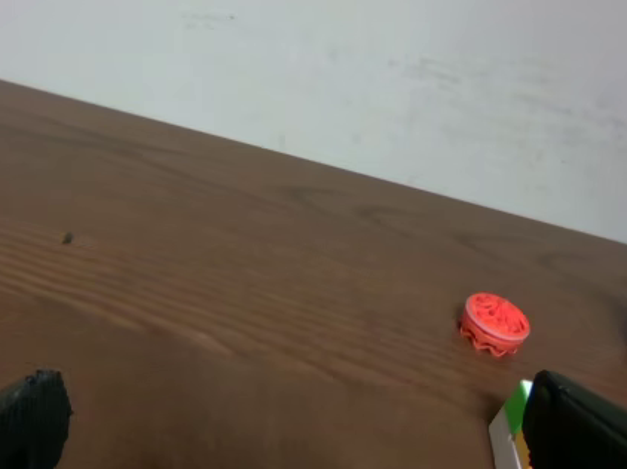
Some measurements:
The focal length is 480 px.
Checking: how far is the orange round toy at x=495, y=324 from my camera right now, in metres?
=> 0.376 m
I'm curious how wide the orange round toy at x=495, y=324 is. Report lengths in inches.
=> 2.0 in
